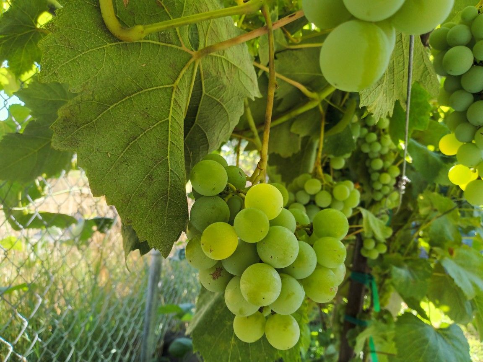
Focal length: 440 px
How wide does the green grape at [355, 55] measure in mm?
Maybe 20 mm.
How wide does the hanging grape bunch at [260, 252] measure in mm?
Maybe 95 mm.
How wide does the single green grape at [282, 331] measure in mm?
Maybe 16 mm.
